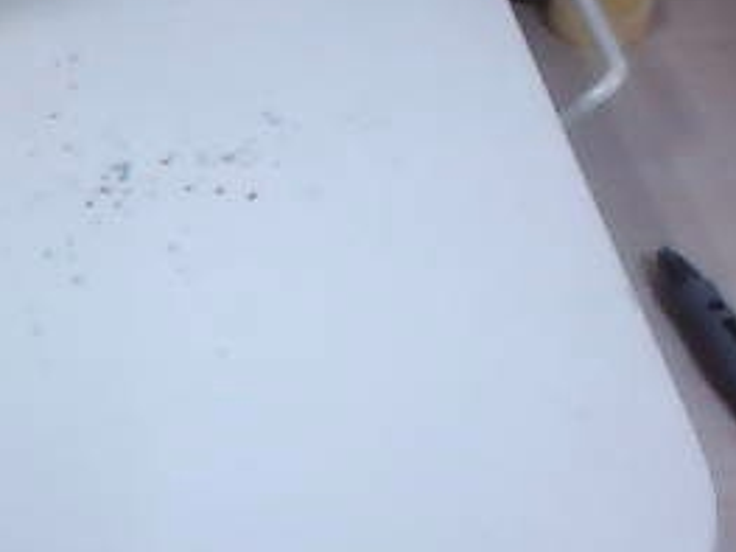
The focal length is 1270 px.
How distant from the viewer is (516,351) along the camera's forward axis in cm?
22.8

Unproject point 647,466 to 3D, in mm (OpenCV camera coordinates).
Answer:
(44, 30, 211)

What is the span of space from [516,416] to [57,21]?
0.160 metres

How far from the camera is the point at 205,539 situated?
19.5 centimetres

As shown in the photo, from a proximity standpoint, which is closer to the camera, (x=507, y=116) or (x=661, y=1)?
(x=507, y=116)

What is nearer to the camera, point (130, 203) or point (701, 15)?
point (130, 203)

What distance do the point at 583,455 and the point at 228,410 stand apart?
0.058m

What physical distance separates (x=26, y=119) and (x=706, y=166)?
196 mm

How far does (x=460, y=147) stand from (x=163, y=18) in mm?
87

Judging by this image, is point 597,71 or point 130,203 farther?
point 597,71

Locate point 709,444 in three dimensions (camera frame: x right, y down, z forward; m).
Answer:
(0.075, 0.037, 0.295)

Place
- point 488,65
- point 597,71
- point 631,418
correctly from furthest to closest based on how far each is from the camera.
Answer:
point 597,71, point 488,65, point 631,418

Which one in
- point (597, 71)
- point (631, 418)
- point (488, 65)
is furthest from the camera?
point (597, 71)

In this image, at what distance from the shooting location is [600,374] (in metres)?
0.225

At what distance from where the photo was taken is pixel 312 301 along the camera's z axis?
0.235m

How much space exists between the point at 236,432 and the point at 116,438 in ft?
0.065

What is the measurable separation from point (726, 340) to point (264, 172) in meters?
0.118

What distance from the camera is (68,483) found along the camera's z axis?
7.92 inches

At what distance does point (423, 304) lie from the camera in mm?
236

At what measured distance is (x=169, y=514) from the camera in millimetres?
198

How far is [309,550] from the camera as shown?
19.5 centimetres

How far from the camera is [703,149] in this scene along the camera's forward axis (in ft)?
1.240

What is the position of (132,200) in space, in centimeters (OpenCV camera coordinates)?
(-4.8, -1.5, 25.5)
